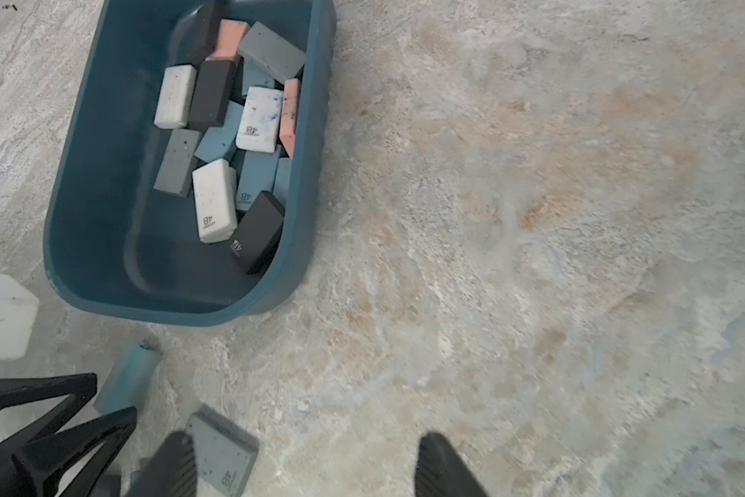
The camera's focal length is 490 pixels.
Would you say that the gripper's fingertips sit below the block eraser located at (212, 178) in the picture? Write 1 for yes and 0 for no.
1.
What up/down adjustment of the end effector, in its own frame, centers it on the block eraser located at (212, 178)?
Go 5.0 centimeters down.
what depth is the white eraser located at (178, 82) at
Roughly 36.5 centimeters from the viewpoint.
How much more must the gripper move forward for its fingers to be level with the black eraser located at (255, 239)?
Roughly 18.8 centimeters.
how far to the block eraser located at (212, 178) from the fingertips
Close to 23.3 centimeters.
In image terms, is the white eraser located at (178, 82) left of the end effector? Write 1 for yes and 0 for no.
1
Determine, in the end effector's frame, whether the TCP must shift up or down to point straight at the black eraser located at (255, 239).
It's down in the gripper's frame.
